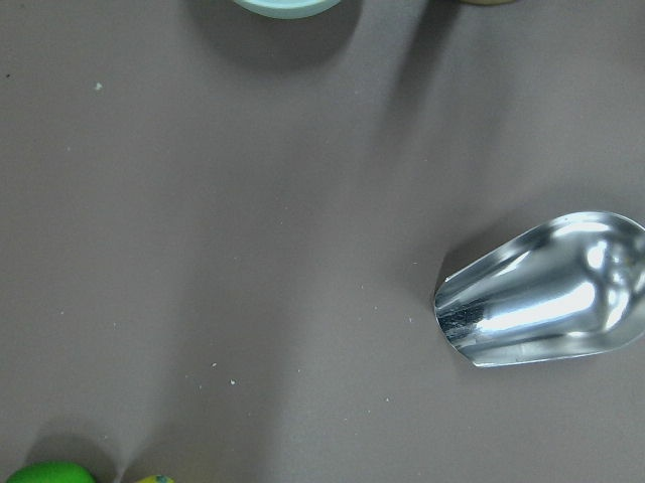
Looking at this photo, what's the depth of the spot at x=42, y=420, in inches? 14.2 inches.
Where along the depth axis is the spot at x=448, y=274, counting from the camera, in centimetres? 35.1 centimetres.
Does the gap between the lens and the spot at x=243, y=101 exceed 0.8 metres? No.
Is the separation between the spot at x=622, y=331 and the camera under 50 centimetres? Yes.
